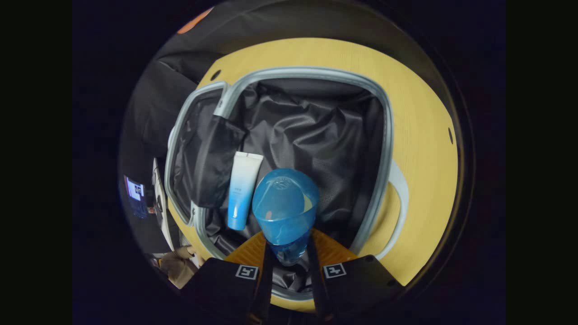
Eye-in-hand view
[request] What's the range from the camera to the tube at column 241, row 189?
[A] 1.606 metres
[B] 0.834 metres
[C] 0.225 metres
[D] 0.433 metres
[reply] C
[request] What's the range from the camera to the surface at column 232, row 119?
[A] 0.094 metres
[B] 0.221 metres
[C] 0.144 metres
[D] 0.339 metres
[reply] B
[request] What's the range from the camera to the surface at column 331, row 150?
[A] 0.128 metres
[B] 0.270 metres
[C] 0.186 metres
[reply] C
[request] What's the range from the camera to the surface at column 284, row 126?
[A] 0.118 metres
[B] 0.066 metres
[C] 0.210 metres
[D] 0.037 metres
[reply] C
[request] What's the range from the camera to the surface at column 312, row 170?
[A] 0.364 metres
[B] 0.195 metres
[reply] B
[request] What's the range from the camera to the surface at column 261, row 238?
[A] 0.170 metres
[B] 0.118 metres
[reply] B
